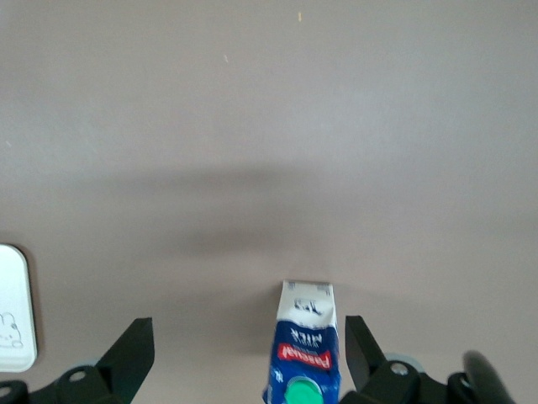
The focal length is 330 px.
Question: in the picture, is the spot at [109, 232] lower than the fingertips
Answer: No.

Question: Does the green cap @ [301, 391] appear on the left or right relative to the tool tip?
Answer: The green cap @ [301, 391]? right.

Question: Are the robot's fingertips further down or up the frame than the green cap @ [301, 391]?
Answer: The robot's fingertips are further up in the frame.

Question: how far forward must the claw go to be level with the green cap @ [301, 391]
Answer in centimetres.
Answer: Looks like 13.2 centimetres.

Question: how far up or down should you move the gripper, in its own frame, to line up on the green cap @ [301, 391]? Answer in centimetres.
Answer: You'd move 13.8 centimetres down.

